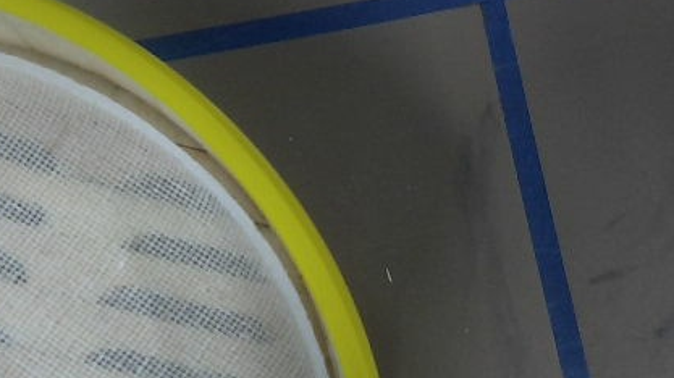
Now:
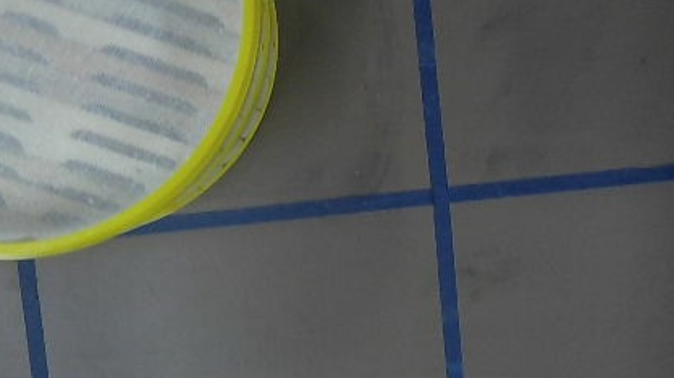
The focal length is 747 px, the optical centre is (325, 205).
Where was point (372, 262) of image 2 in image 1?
out of view
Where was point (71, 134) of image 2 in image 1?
out of view
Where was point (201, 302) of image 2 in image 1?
out of view
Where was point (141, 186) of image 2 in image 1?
out of view
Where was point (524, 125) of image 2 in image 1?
out of view
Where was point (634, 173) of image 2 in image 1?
out of view
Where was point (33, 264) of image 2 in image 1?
out of view
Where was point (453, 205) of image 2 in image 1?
out of view
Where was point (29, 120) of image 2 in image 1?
out of view
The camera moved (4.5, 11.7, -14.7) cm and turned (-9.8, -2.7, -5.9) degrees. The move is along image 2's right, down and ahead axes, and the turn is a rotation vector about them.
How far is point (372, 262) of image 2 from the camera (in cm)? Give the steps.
In image 1: out of view, so can't triangulate
Depth ≈ 43.8 cm
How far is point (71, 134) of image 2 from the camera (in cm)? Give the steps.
In image 1: out of view, so can't triangulate
Depth ≈ 34.6 cm
